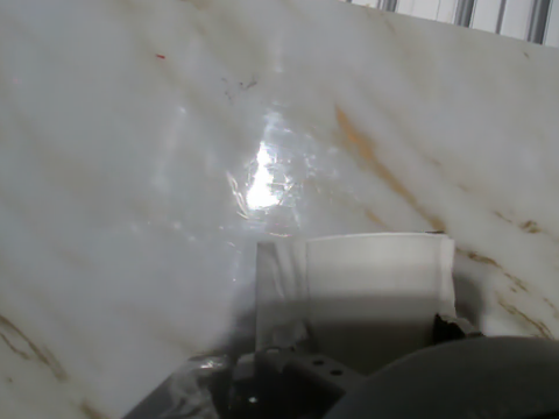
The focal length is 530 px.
What's the depth of the point at (189, 225) in this frame, in meters?
Answer:
0.299
The point at (405, 164) — depth, in meters?
Answer:
0.305
how far away is the point at (101, 341) from the camera in this shot
[meters]
Answer:
0.293
From where this photo was taken, how far away is the point at (12, 322), in meters?
Answer:
0.292
How far apart are the point at (189, 225) and the point at (12, 322) in real space, point to point, in meters?
Answer:
0.111
How far away from the viewer does the point at (6, 384) sit, in meters?
Answer:
0.290
